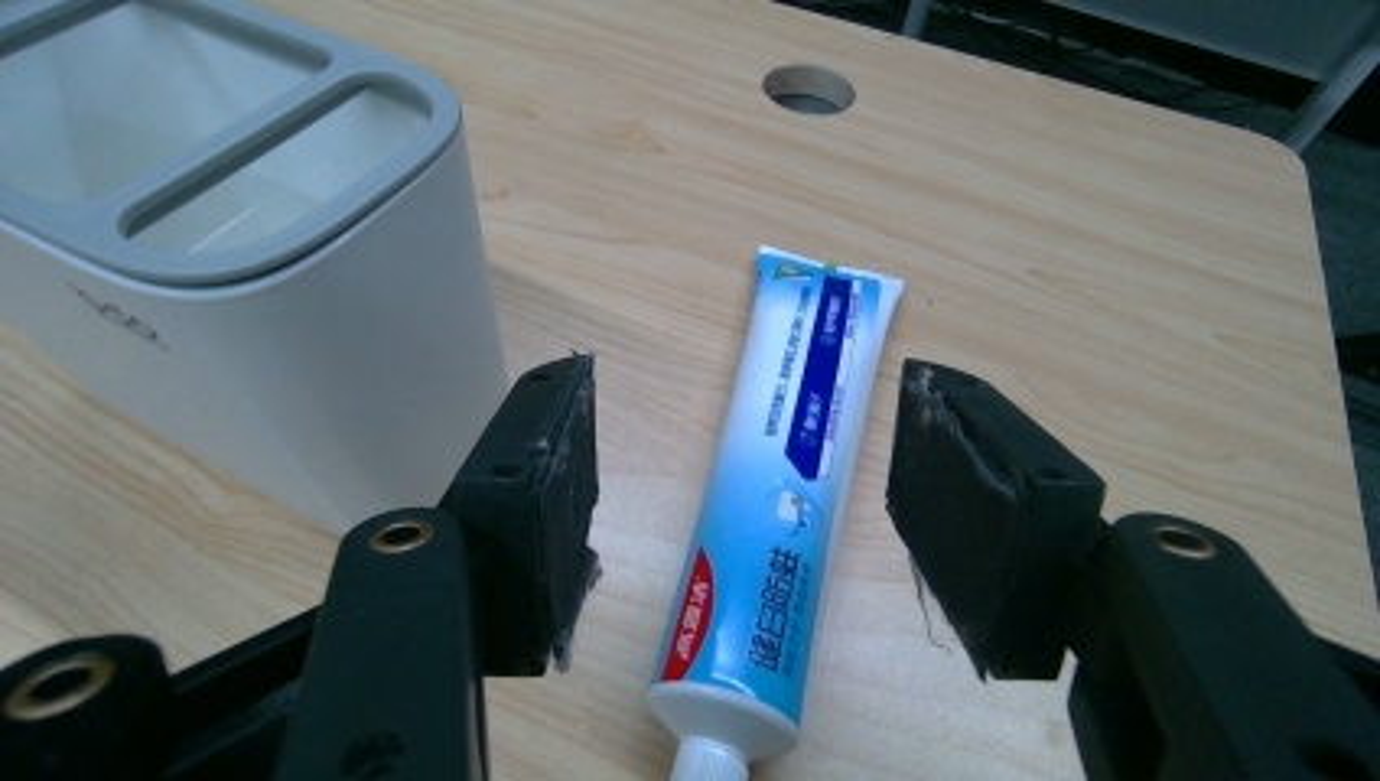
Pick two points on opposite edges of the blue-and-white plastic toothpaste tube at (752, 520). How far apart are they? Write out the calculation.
Real size: about 3.6 cm
Edges: (701, 508), (831, 540)
Size in pixels = sqrt((831 - 701)^2 + (540 - 508)^2) = 134 px
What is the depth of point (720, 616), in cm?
16.7
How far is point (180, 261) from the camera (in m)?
0.118
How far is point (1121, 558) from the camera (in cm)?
6.6
